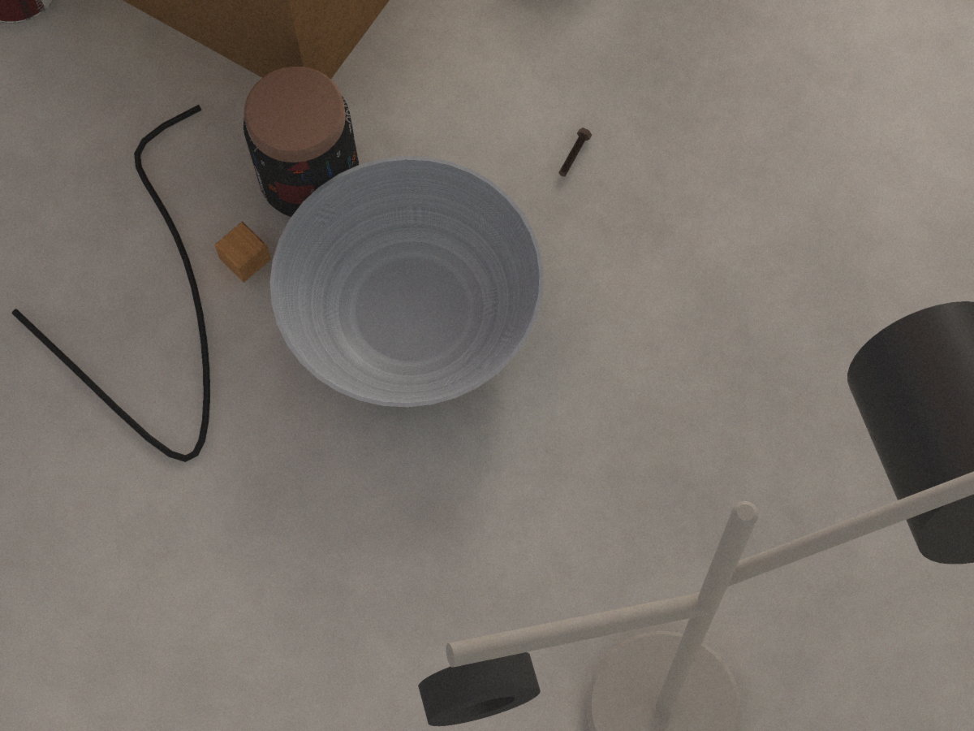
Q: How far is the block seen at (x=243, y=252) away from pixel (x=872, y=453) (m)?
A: Around 0.46 metres.
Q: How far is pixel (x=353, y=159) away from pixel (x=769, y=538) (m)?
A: Around 0.40 metres.
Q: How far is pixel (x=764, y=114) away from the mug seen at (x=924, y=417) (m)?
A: Around 0.54 metres.
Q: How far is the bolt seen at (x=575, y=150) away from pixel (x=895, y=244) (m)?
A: Around 0.24 metres.
